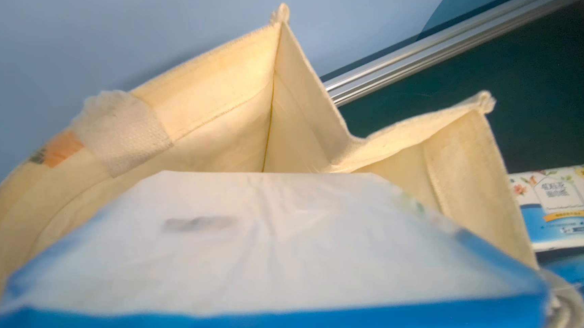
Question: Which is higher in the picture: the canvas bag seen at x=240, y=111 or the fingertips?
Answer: the canvas bag seen at x=240, y=111

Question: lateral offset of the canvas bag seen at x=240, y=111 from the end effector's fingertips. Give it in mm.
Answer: left: 13 millimeters

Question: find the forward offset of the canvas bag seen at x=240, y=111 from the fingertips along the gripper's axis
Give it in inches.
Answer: approx. 3.4 inches

